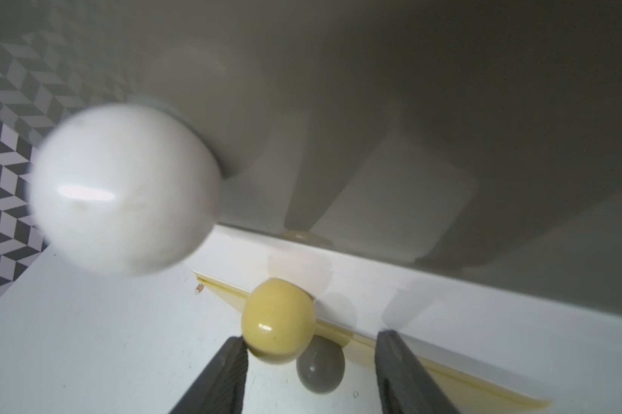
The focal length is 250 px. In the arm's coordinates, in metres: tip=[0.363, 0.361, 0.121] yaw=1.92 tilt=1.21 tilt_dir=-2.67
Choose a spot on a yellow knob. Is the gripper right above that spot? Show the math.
Yellow knob: pixel (278, 320)
Where the gripper would land: (309, 344)
Offset right in the image ≈ -0.008 m
Offset up in the image ≈ 0.005 m
Image right, in the arm's axes = (cos(yaw), sin(yaw)) = (cos(1.92), sin(1.92)) = (-0.342, 0.940)
Image up, in the arm's axes = (-sin(yaw), cos(yaw)) = (-0.940, -0.342)
Move = offset right × image right + offset up × image up = -0.008 × (-0.342, 0.940) + 0.005 × (-0.940, -0.342) = (-0.002, -0.009) m
New position = tip + move = (0.363, 0.361) + (-0.002, -0.009) = (0.361, 0.352) m
Distance to move = √((-0.002)² + (-0.009)²) = 0.009 m
Lined up (within 0.02 m)? 0.009 < 0.02, so yes
